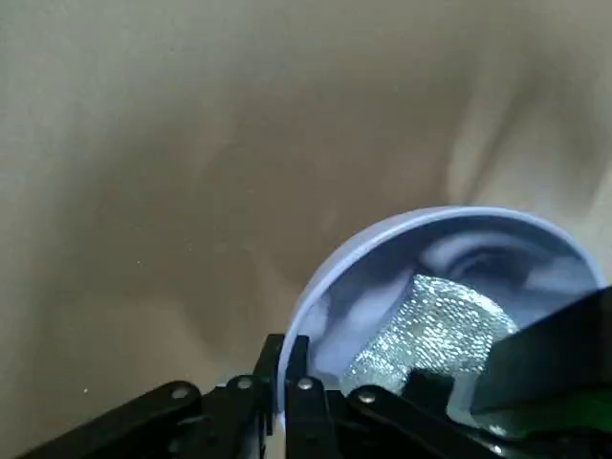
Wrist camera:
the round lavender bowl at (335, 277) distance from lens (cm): 11.9
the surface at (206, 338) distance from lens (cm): 18.9
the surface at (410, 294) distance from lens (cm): 16.7
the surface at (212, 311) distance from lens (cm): 18.6
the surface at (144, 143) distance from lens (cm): 15.9
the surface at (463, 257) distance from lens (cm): 15.7
